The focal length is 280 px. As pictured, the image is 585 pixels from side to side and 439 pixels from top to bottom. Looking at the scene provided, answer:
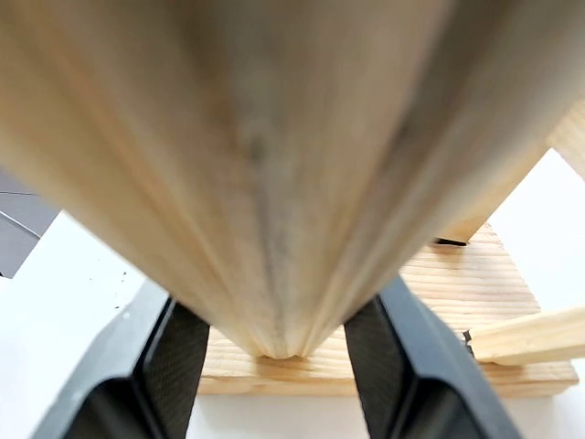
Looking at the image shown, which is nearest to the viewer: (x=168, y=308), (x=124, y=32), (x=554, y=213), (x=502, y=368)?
(x=124, y=32)

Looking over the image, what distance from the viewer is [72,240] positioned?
22.6 cm

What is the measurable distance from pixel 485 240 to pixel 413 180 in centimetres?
22.5

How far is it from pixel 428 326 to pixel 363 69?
2.06 inches

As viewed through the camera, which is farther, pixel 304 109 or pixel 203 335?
pixel 203 335

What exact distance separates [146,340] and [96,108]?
0.146 ft

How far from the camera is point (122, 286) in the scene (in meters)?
0.202

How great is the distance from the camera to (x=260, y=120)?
0.137ft

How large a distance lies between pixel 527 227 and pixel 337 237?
0.285 metres

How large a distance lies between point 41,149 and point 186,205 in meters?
0.022

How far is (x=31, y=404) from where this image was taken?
0.155 metres

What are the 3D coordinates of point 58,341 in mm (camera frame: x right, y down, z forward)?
(-146, 68, 177)

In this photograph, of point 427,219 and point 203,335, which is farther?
point 203,335

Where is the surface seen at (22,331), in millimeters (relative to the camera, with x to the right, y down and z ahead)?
(-173, 63, 180)

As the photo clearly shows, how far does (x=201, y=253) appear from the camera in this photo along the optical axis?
5.9cm

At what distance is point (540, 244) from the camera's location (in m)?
0.238

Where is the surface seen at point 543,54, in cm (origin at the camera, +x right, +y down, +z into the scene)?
(3.5, -2.5, 3.7)

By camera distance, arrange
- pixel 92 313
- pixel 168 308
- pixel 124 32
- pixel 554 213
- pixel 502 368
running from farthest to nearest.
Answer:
pixel 554 213 > pixel 92 313 > pixel 502 368 > pixel 168 308 > pixel 124 32

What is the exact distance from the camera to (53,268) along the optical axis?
0.210m

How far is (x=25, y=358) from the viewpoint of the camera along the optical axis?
170 millimetres

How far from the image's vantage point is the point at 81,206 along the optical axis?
0.162ft

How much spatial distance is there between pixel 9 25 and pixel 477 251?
259 millimetres

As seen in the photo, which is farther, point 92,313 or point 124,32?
point 92,313
